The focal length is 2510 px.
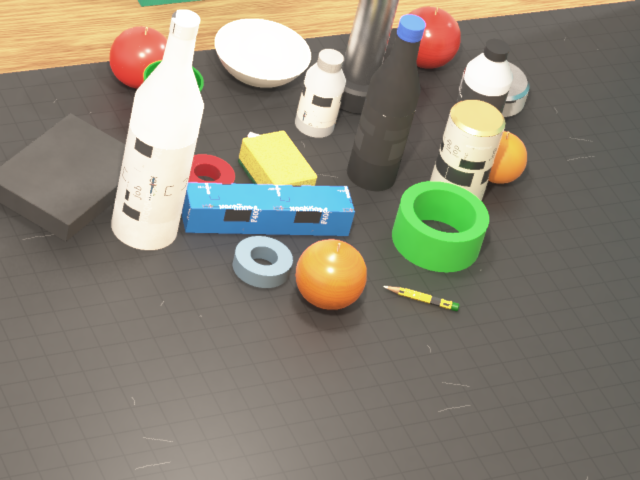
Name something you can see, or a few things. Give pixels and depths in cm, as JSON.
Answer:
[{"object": "sponge", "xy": [274, 161], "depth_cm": 294.1}, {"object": "pencil", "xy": [424, 298], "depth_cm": 285.9}]

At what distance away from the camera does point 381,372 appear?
108.89 inches

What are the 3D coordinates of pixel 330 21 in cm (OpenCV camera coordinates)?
(1.8, -37.3, 428.5)

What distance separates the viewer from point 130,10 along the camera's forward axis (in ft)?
13.772

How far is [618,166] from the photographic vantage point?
312.4cm

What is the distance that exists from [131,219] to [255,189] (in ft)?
0.531

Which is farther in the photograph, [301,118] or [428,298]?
[301,118]

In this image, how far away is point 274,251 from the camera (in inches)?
112.29

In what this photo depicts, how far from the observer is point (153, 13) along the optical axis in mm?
4204

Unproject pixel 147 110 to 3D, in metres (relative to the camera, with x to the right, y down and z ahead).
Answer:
(-0.187, -0.140, 2.720)

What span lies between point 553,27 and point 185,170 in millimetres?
735

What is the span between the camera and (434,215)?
297.2cm

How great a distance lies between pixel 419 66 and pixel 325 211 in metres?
0.365

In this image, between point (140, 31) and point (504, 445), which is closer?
point (504, 445)

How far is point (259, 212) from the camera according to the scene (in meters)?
2.873

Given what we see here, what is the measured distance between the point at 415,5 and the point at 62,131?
154.3cm

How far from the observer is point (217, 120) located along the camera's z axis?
119.58 inches

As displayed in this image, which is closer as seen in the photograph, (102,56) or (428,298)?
(428,298)
